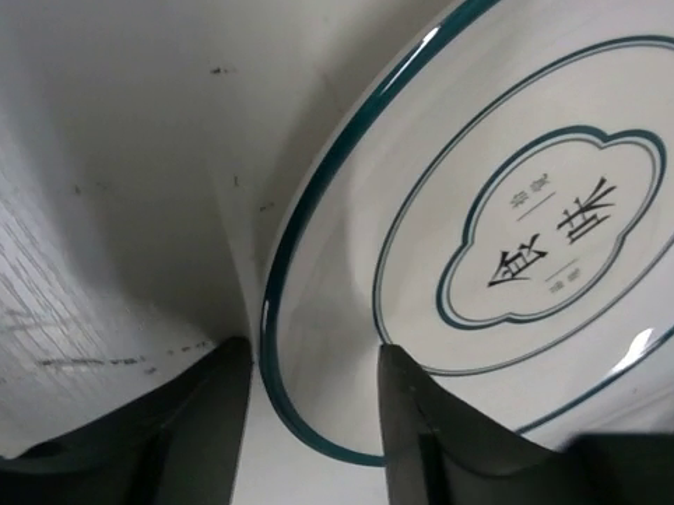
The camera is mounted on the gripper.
Comparing point (344, 70) with point (322, 223), the object at greater depth is point (322, 223).
Point (344, 70) and point (235, 273) are 0.05 meters apart.
The distance between the lens and point (424, 101) is 0.12 meters.
Relative to the camera, point (525, 42) sits at a depth of 0.12 meters.
In this image, the depth of point (141, 72) is roughly 0.10 meters.
The camera is separated from point (568, 25) by 0.12 meters.
